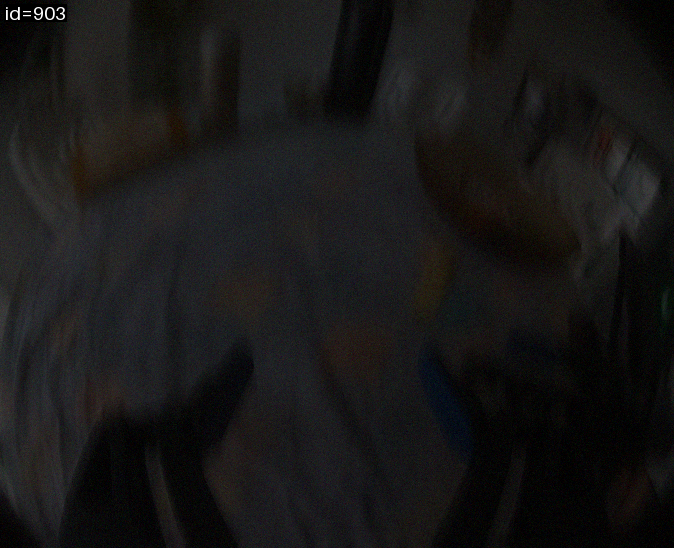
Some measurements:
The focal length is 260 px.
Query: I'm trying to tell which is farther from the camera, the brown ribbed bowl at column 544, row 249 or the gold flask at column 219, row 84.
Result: gold flask
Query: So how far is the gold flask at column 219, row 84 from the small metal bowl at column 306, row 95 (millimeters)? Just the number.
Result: 222
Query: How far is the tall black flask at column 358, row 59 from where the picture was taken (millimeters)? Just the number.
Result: 392
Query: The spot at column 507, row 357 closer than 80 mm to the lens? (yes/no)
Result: No.
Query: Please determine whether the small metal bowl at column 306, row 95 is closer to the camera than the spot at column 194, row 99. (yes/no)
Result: Yes.
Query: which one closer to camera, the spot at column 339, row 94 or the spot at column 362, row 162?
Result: spot at column 362, row 162
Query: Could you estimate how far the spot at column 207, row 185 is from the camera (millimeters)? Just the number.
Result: 266
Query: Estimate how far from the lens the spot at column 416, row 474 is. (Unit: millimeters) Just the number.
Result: 122
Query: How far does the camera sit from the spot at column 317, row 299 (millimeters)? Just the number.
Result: 194
